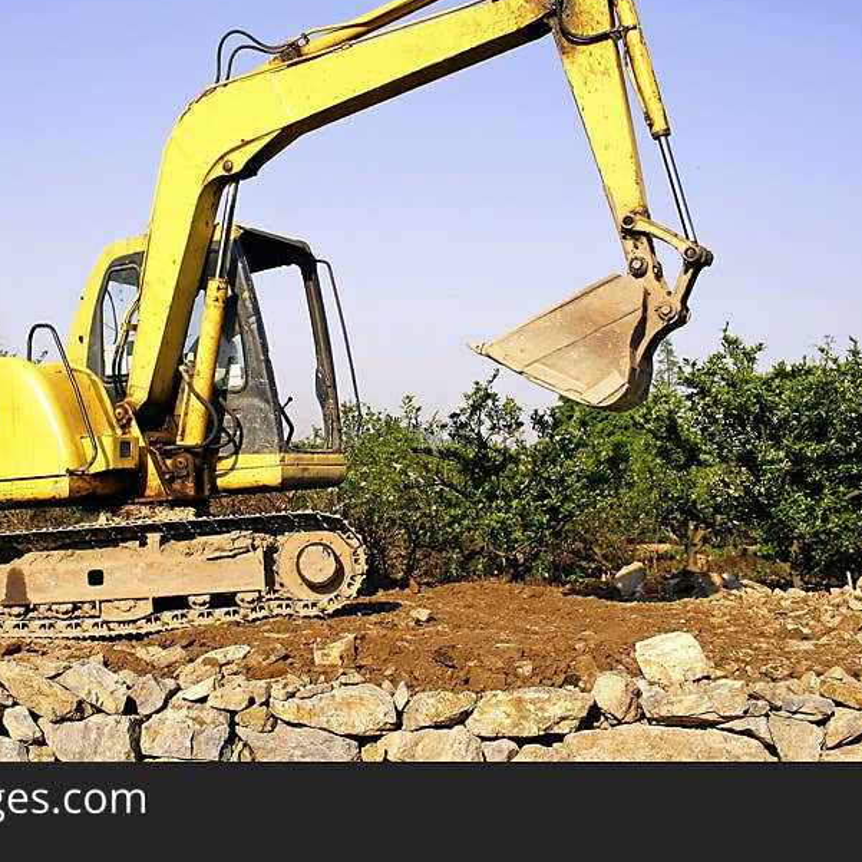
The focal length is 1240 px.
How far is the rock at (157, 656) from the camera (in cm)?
811.7
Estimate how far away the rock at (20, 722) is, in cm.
698.4
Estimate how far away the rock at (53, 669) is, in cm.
728.9
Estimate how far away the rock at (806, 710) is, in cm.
645.3
